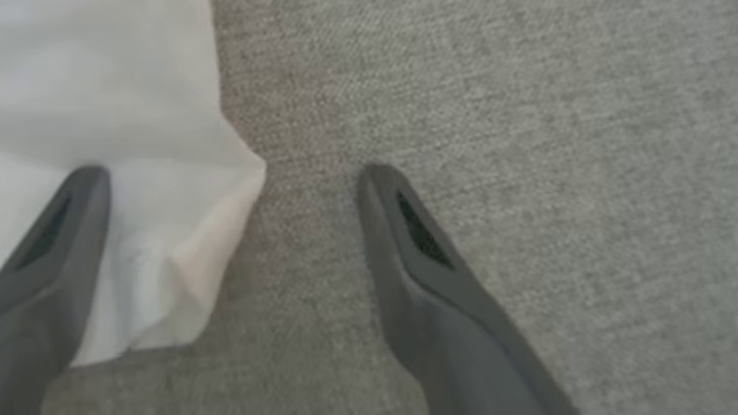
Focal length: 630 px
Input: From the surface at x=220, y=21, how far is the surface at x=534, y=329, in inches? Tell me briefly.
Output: distance from the surface at x=220, y=21 to the surface at x=534, y=329 is roughly 2.7 in
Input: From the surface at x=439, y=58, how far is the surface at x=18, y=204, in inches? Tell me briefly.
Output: distance from the surface at x=439, y=58 to the surface at x=18, y=204 is roughly 2.8 in
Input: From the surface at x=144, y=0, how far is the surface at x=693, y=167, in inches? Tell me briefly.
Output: distance from the surface at x=144, y=0 to the surface at x=693, y=167 is roughly 3.6 in
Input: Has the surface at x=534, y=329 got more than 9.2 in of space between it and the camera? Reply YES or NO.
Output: NO
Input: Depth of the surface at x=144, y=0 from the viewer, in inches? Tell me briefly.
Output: Seen from the camera, the surface at x=144, y=0 lies at a depth of 2.8 in.
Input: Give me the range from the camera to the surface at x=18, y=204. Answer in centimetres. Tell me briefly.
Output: Along the camera's viewing axis, the surface at x=18, y=204 is 8.8 cm out.
